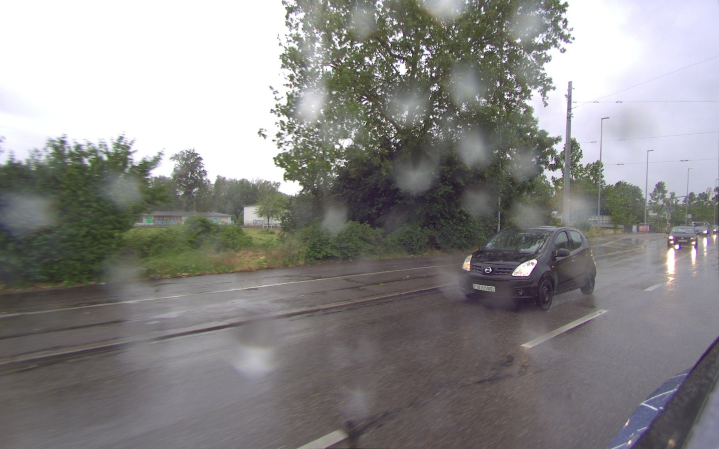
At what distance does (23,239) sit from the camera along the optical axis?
715 cm

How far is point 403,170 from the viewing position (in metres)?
15.3

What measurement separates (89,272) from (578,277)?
1002 cm

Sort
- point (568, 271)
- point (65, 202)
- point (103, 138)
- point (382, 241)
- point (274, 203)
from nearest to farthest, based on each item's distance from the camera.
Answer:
point (568, 271), point (65, 202), point (103, 138), point (382, 241), point (274, 203)

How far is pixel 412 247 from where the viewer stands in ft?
48.6

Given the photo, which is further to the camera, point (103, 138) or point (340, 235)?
point (340, 235)

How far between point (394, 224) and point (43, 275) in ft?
40.7

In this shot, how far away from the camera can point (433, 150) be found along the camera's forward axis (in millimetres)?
16978

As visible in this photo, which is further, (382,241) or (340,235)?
(382,241)

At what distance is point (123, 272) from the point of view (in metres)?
8.17

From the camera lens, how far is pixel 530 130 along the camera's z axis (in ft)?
70.6

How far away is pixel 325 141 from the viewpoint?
11.1 metres

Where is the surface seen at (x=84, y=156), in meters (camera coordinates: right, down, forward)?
(-5.96, -1.35, 8.22)

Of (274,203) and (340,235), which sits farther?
(274,203)

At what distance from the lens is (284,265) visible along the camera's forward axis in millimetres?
10712

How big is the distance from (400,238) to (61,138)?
1104 centimetres

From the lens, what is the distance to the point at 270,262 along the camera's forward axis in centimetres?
1028

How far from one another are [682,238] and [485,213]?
1851 centimetres

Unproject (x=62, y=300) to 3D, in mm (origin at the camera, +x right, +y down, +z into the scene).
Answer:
(-5101, 1347, 6497)

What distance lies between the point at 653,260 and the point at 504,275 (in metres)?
12.3

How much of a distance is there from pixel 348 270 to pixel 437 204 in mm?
7191

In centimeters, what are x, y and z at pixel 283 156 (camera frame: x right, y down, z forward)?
(-230, -198, 1206)

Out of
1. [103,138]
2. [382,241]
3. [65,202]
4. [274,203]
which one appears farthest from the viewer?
[274,203]
